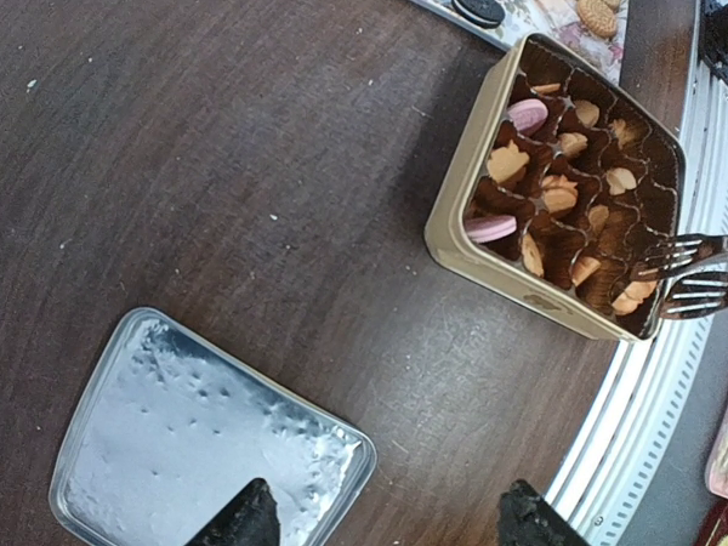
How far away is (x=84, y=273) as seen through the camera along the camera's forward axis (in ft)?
0.758

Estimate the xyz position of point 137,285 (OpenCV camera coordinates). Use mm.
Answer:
(-147, 7, 238)

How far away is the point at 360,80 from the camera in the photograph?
0.901ft

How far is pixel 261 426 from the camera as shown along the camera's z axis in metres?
0.243

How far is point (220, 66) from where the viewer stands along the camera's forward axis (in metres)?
0.257

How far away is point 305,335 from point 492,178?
6.03 inches

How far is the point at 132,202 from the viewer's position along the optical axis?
241mm

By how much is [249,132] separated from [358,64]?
0.311 feet

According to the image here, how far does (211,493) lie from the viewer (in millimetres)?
234

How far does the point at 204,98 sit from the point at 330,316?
0.571 feet

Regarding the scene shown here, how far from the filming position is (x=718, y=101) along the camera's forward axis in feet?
1.186

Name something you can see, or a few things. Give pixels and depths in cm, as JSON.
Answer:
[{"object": "metal rail", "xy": [665, 387], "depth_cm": 30.7}, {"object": "lid", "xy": [191, 437], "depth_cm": 23.5}]

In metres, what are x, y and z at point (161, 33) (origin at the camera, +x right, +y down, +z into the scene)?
(-0.155, -0.183, 0.250)

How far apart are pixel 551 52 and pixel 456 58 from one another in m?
0.075

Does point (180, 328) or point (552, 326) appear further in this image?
point (552, 326)

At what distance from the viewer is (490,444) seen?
27.3 cm

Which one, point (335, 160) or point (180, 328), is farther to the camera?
point (335, 160)
